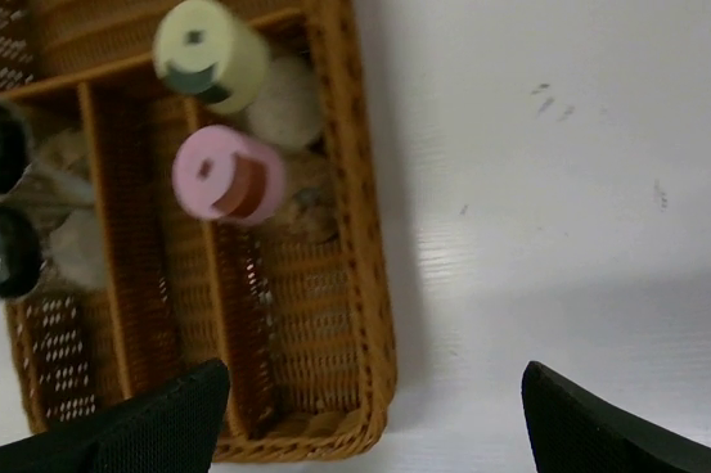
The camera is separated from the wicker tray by 36.6 cm.
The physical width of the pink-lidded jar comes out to 5.8 cm.
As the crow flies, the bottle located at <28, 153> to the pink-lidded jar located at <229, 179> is 16.8 cm.
